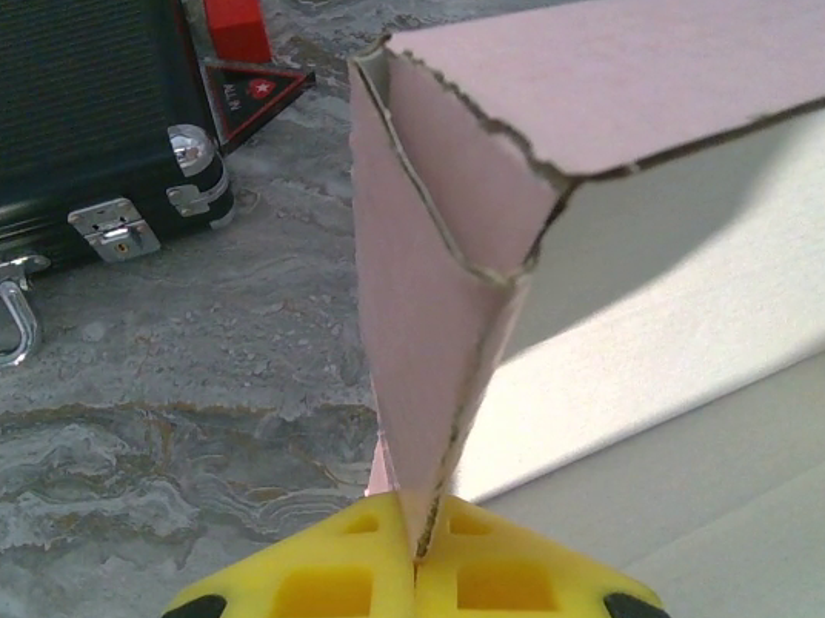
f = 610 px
Trimming one side off the image so that the black case at column 26, row 76 stays in, which side goes, the right or left? right
If the wrist turned the camera toward the red block at column 228, row 6, would it be turning right or left? left
For someone behind the camera facing the same way, is the black case at column 26, row 76 on their right-hand side? no
